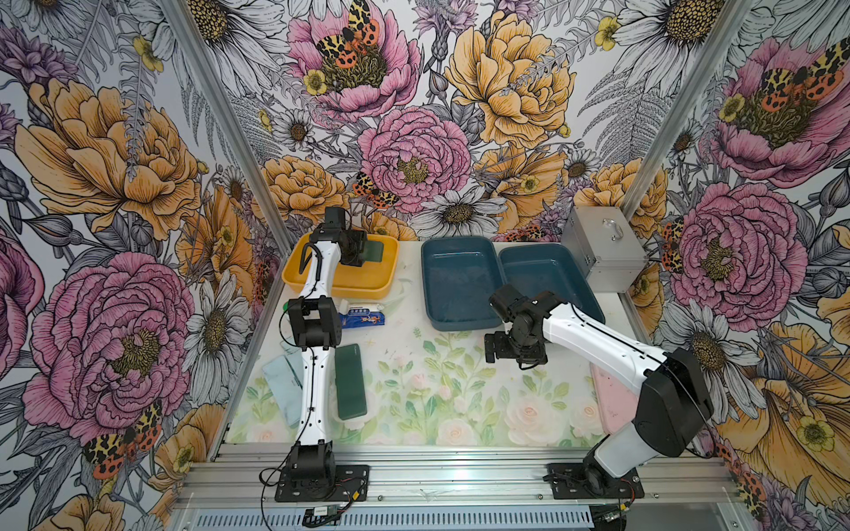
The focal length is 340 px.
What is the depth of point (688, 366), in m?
0.454
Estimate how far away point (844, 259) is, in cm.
55.6
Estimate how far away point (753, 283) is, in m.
0.709
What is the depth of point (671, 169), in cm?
95.1
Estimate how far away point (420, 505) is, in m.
0.740
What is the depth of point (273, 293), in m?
1.160
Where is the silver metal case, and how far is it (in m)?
(600, 239), 1.047 m
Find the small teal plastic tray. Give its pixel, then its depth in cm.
(446, 260), 117.6 cm
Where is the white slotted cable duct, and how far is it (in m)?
(352, 519), 0.718 m
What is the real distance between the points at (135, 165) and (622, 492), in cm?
119.6
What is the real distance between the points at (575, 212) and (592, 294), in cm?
29.6
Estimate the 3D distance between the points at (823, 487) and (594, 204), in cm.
84.4
